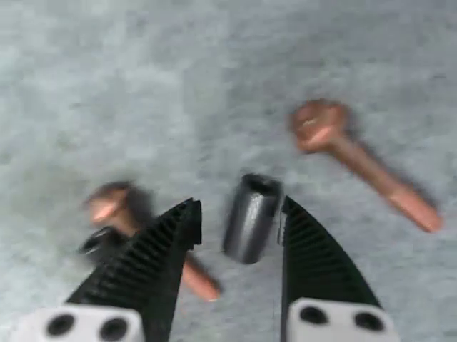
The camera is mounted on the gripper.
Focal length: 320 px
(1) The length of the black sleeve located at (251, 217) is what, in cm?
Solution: 4 cm.
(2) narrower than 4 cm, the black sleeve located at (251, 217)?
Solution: Yes.
